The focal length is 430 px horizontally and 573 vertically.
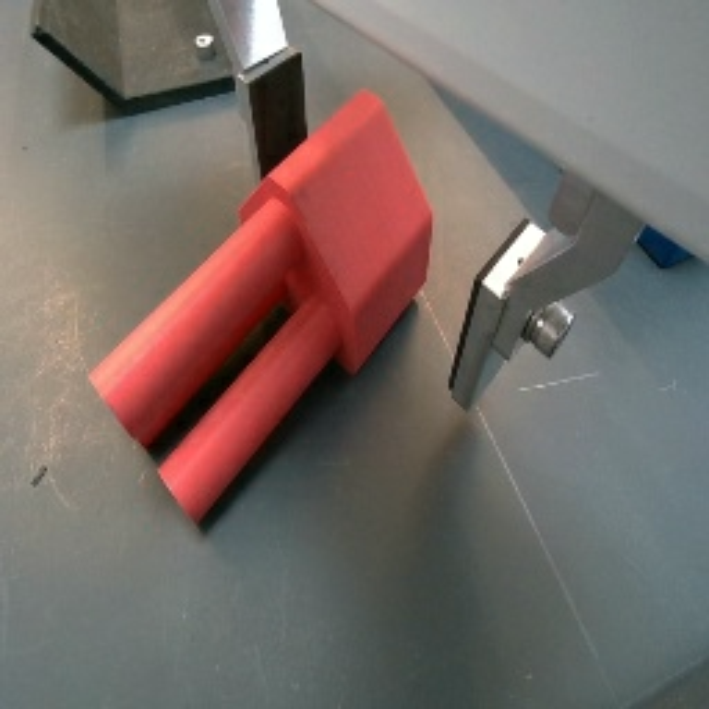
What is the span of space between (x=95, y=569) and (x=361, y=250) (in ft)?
0.327

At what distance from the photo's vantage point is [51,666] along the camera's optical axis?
0.106m

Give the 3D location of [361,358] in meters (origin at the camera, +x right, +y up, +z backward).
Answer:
(0.005, -0.001, -0.142)

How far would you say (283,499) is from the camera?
0.127 m

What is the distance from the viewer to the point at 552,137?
0.068 metres

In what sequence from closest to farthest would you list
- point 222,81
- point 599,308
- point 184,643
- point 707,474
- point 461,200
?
point 184,643 < point 707,474 < point 599,308 < point 461,200 < point 222,81

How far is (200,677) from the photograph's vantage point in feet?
0.347

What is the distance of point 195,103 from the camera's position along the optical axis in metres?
0.229

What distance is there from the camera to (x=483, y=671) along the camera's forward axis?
10.7 cm

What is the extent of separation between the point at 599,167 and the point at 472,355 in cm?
6.8

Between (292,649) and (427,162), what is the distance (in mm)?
167

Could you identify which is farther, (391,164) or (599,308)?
(599,308)

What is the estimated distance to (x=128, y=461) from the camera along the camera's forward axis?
132mm

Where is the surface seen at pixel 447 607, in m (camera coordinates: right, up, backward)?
(0.027, -0.050, -0.113)

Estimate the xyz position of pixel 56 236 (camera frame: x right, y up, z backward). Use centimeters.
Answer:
(-12.2, 3.7, -18.0)

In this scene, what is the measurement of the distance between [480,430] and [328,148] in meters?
0.080

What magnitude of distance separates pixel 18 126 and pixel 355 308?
20.7cm

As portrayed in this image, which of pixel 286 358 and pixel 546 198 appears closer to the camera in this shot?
pixel 286 358

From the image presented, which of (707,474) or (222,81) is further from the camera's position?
(222,81)

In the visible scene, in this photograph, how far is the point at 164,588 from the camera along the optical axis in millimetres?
115

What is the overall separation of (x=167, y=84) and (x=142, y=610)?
0.197 m

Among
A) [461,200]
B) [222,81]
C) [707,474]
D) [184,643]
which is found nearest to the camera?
[184,643]

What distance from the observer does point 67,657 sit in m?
0.107
